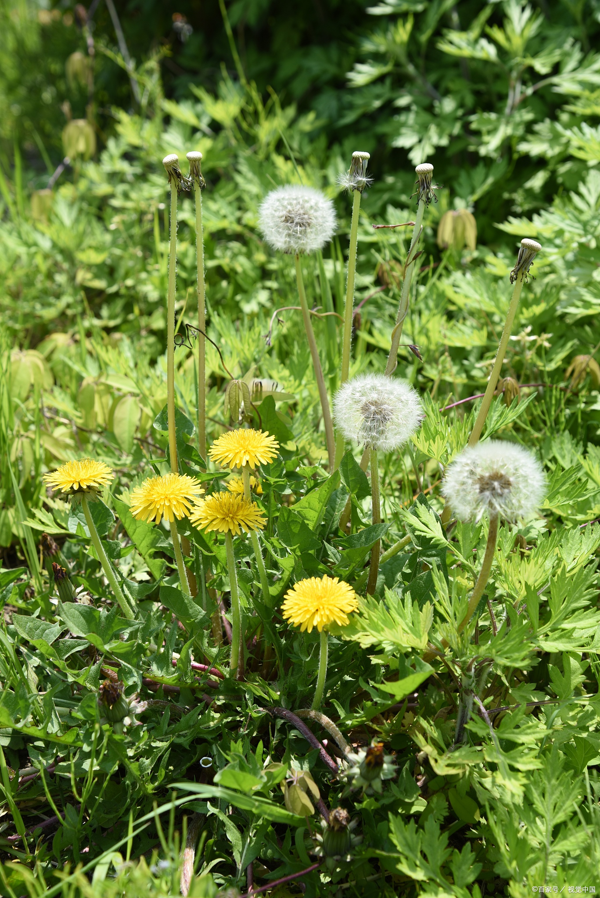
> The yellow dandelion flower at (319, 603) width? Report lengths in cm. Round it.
about 4 cm
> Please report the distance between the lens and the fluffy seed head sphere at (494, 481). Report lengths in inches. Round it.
about 18 in
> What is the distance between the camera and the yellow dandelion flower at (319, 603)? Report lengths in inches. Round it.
about 19 in
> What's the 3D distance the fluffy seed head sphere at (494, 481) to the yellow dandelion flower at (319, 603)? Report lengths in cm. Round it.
about 10 cm
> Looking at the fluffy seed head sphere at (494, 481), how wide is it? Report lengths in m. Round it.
about 0.05 m
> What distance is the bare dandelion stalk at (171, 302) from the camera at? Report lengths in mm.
about 532 mm
